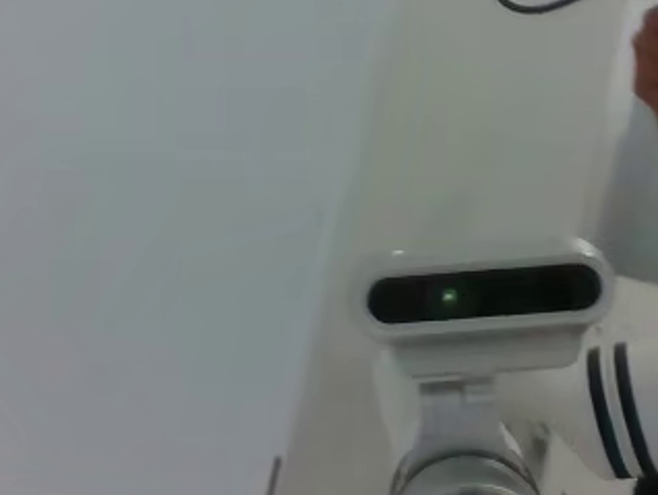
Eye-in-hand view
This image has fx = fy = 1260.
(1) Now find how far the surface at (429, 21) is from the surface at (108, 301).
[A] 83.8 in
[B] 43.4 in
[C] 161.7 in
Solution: [B] 43.4 in
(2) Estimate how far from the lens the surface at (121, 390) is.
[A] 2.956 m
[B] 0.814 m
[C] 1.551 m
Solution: [B] 0.814 m
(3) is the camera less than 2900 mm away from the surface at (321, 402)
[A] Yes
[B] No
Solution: [A] Yes
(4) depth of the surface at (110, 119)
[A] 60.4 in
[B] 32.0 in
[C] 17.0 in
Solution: [B] 32.0 in
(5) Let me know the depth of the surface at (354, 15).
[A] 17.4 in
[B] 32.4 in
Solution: [B] 32.4 in
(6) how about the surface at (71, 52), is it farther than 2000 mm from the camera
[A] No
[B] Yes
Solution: [A] No
